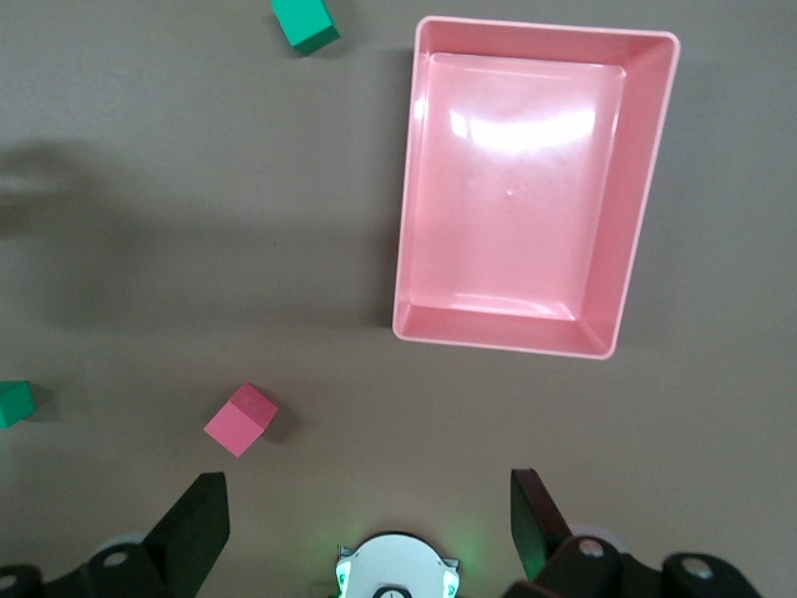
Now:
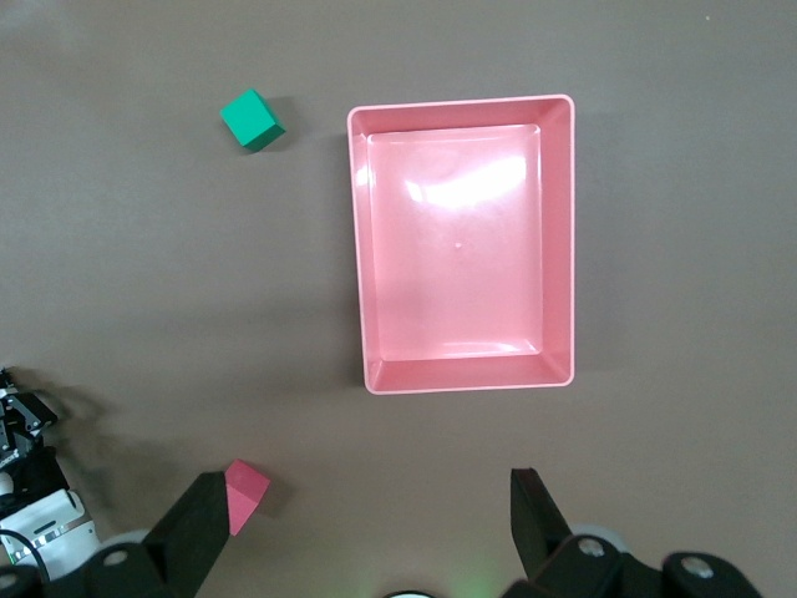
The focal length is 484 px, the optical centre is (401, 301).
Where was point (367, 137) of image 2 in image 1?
[431, 56]
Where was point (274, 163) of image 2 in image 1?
[323, 72]
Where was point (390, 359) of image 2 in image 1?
[419, 304]
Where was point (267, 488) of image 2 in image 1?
[274, 415]
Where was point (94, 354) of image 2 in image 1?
[110, 255]
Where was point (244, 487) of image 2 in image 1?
[251, 411]
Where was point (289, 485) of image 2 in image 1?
[296, 415]
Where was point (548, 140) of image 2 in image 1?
[634, 87]
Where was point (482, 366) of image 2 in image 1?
[515, 325]
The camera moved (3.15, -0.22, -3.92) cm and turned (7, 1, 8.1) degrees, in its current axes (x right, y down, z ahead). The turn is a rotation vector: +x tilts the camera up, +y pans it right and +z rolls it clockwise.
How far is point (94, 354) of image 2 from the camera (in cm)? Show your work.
Match in image 1: (110, 255)
Lens distortion: small
With the camera's turn undone = (110, 255) rotated by (-7, -1, -8.1) degrees = (99, 356)
Parallax in x = 99 - 94 = 5 px, too small to triangulate
Estimated depth ≈ 66.7 cm
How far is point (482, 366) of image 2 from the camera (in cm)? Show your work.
Match in image 1: (515, 325)
Lens distortion: small
With the camera's turn undone = (515, 325) rotated by (-7, -1, -8.1) degrees = (514, 369)
Parallax in x = 514 - 482 = 32 px
Pixels from centre = 514 - 401 = 113 px
Depth = (focal length * move right - pixels from centre * move ahead) / parallax = (484 * 3.15 - 113 * (-3.92)) / 32 = (1524.6 - (-442.96)) / 32 = 1967.56 / 32 = 61.5 cm
